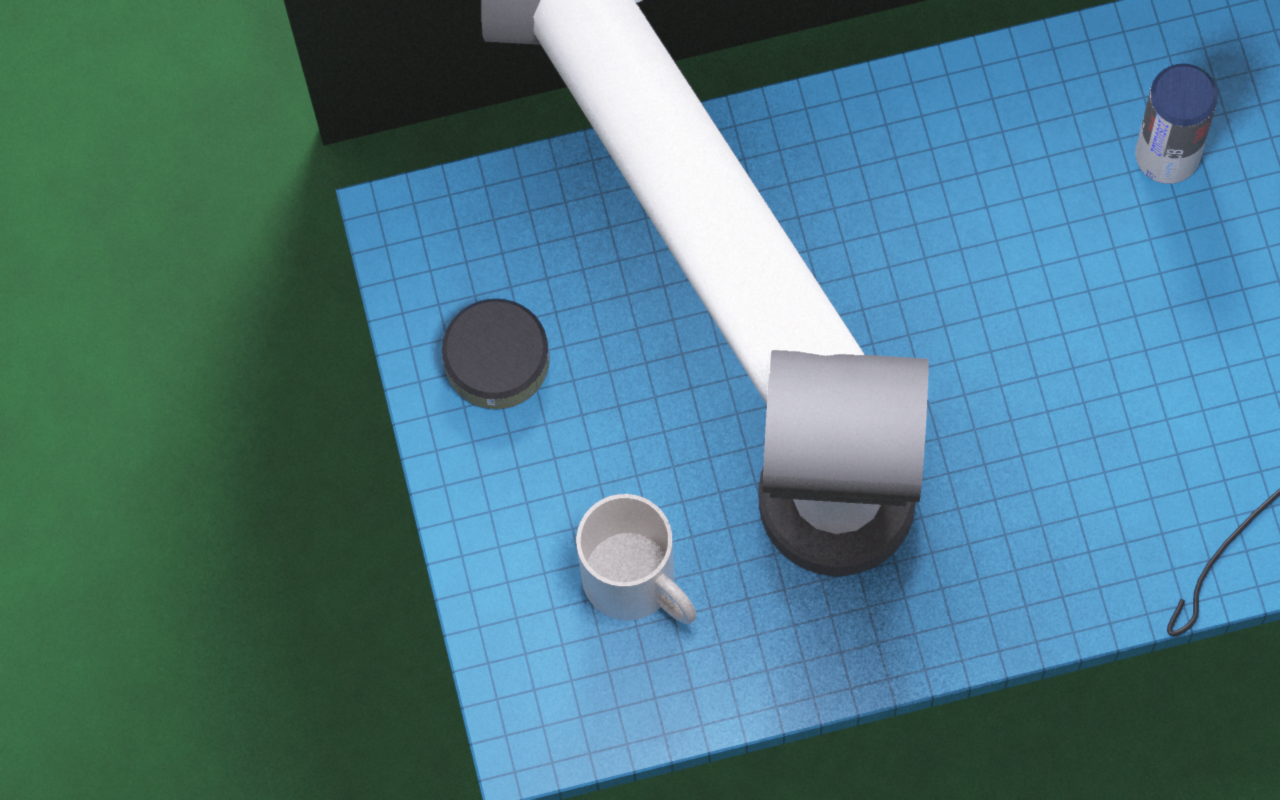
- Guess how far point 883,373 is from the lens.
- 2.58 m
- Of the mug seen at 630,560 and point 345,539, which has the smaller depth?
- The mug seen at 630,560
- Is distance camera to the can seen at 1176,123 smaller than 7 m? Write 1 for yes and 0 for no.
- 1
